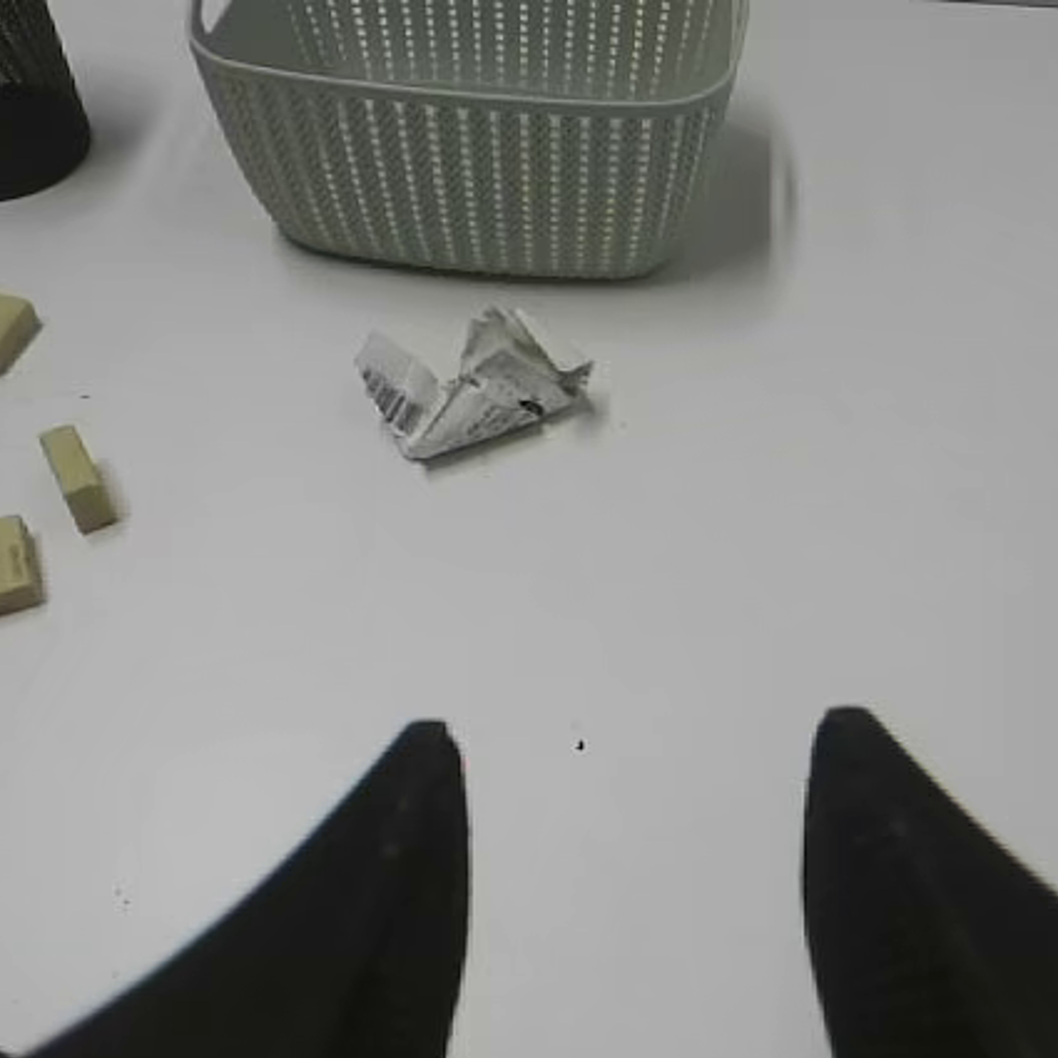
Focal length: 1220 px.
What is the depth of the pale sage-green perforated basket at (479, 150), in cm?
45.8
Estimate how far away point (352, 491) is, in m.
0.431
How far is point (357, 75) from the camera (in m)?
0.564
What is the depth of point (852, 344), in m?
0.491
